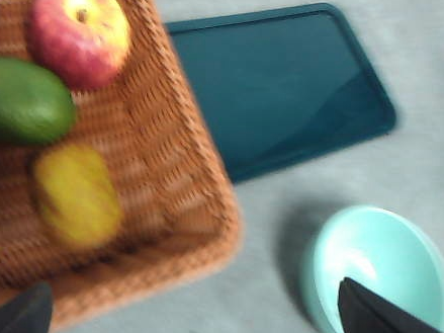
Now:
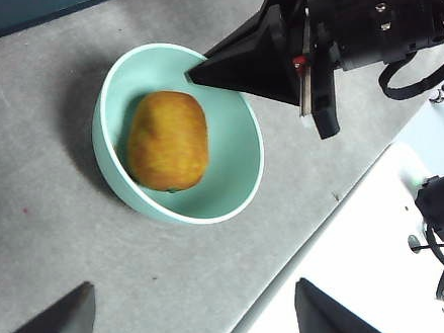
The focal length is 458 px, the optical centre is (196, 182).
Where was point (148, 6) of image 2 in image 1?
[358, 162]
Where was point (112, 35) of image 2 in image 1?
[326, 185]
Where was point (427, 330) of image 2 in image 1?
out of view
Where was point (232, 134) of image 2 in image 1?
[420, 290]
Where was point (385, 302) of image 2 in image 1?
out of view
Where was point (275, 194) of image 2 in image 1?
out of view
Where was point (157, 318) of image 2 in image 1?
out of view
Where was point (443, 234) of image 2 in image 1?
out of view
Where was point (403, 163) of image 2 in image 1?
out of view
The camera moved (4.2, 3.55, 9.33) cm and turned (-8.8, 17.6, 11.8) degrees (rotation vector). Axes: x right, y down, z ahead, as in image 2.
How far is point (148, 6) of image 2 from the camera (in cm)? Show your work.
Same point in image 1: (358, 162)
Lens distortion: small
With the camera's turn undone = (358, 162) rotated by (8.8, -17.6, -11.8) degrees = (199, 76)
Parallax in y = 76 - 6 = 70 px
Pixels from centre = 76 - 182 = -106 px
Depth = (focal length * move down - pixels from centre * move ahead) / parallax = (458 * 3.55 - (-106) * 9.33) / 70 = (1625.9 - (-988.98)) / 70 = 2614.88 / 70 = 37.4 cm
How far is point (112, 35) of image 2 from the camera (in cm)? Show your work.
Same point in image 1: (326, 185)
Lens distortion: small
With the camera's turn undone = (326, 185) rotated by (8.8, -17.6, -11.8) degrees = (174, 103)
Parallax in y = 103 - 35 = 68 px
Pixels from centre = 103 - 182 = -79 px
Depth = (focal length * move down - pixels from centre * move ahead) / parallax = (458 * 3.55 - (-79) * 9.33) / 68 = (1625.9 - (-737.07)) / 68 = 2362.97 / 68 = 34.7 cm
